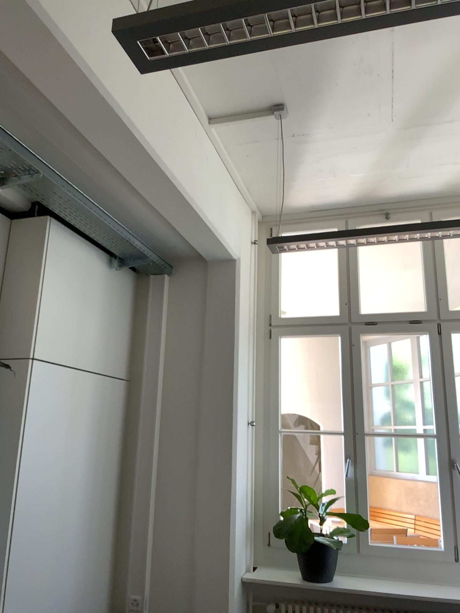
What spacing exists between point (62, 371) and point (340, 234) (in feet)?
5.67

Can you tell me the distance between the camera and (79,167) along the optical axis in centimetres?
260

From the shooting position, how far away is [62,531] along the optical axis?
287cm

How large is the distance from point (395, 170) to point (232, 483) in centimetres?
235

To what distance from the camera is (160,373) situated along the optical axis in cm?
367

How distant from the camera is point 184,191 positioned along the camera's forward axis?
278 centimetres

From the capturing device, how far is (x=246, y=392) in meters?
3.67

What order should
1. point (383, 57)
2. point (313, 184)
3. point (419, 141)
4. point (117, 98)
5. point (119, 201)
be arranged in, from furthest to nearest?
point (313, 184) → point (419, 141) → point (119, 201) → point (383, 57) → point (117, 98)

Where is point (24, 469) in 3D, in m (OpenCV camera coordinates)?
(-1.05, 0.86, 2.62)

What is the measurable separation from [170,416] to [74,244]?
1339mm

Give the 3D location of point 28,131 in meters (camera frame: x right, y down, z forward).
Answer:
(-0.90, -0.76, 2.31)

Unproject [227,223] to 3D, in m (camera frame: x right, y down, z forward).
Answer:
(-0.01, -0.54, 3.59)

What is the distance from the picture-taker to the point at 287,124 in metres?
3.01

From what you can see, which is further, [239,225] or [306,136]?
[239,225]

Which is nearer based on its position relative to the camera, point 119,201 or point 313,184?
point 119,201

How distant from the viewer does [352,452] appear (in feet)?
11.9

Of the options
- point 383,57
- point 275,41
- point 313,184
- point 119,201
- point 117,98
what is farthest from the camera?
point 313,184

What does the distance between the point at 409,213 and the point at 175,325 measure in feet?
6.62

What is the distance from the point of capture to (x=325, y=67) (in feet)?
8.34

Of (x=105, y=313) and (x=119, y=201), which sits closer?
(x=119, y=201)

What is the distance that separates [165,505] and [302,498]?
94 centimetres

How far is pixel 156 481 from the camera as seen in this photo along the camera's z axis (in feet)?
11.3

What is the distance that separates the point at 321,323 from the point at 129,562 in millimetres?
2146
